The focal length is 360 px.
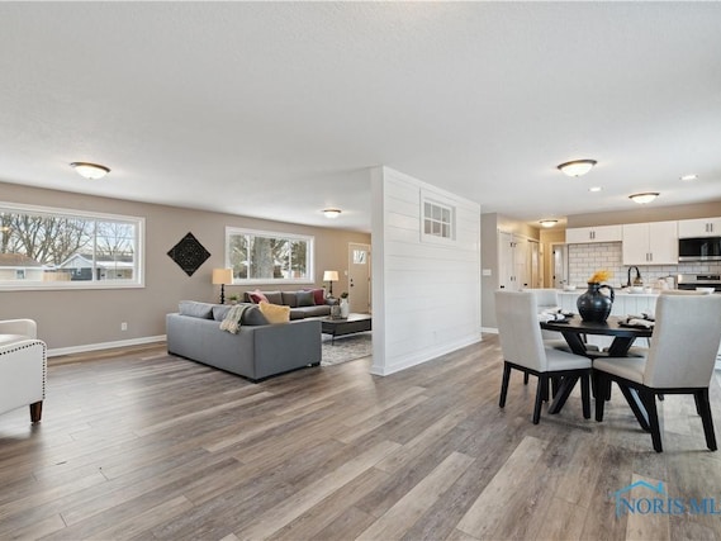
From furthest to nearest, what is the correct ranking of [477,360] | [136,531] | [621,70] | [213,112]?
1. [477,360]
2. [213,112]
3. [621,70]
4. [136,531]

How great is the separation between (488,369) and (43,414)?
180 inches

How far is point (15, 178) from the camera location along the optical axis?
14.8 feet

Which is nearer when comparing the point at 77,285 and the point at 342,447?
the point at 342,447

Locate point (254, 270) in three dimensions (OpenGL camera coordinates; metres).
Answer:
(-2.41, 0.00, -8.10)

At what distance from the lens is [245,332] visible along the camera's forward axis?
402 centimetres

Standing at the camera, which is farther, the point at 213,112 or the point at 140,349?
the point at 140,349

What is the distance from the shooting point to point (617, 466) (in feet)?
7.49

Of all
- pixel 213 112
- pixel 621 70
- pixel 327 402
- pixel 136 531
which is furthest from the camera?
pixel 327 402

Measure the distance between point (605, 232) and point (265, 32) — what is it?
739cm

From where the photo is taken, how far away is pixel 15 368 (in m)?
2.59

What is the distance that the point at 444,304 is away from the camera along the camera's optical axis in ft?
18.3

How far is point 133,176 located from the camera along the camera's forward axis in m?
4.54

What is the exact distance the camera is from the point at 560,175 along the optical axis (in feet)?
15.4

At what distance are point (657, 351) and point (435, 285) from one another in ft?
9.84

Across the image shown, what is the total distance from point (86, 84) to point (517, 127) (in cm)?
327

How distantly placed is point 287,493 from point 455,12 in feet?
8.49

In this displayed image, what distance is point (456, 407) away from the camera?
129 inches

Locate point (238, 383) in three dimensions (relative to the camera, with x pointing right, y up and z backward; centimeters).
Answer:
(-135, -124, -395)

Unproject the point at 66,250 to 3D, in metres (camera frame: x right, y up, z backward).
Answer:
(-4.48, 0.31, -5.35)

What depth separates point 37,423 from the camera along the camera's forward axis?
9.07 ft

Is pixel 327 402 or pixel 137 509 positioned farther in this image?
pixel 327 402

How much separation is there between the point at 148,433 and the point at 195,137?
8.33 ft
